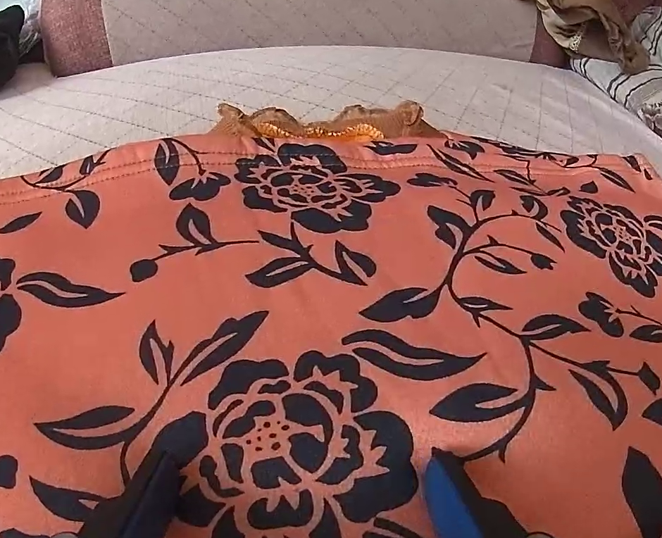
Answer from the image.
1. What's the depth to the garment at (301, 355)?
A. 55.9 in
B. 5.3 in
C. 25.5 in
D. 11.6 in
B
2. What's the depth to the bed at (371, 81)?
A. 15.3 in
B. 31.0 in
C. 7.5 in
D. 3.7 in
A
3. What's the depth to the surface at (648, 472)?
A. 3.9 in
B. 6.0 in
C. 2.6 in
A
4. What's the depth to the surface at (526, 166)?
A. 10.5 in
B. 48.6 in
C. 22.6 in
A
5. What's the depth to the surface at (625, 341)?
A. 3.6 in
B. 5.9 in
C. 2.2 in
B
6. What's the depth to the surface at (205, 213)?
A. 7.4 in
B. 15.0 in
A
